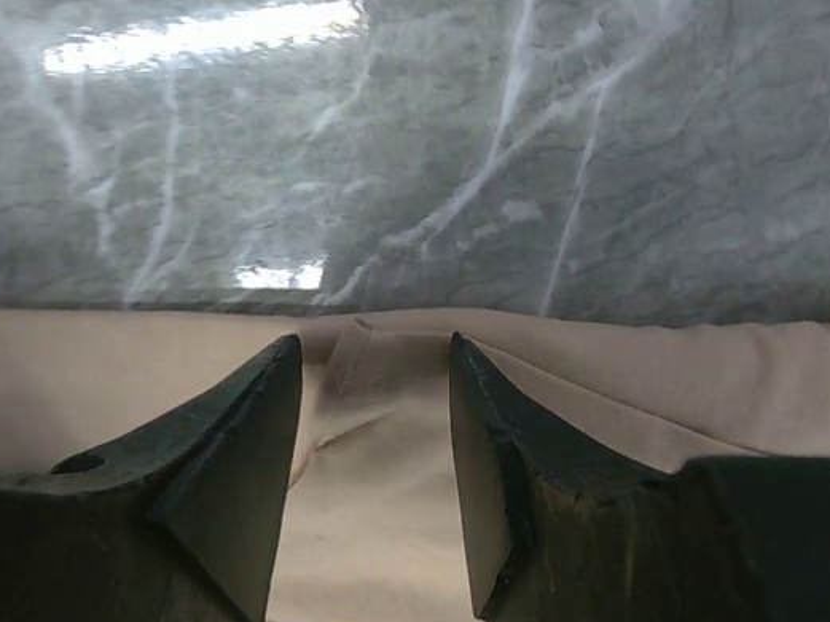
**Question:** In the approach direction, what's the distance between the fingertips and the cloth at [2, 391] (centimeters)?
**Answer:** 0.6 centimetres

**Question:** Looking down from my wrist, is the cloth off to my left? True or false?
**Answer:** true

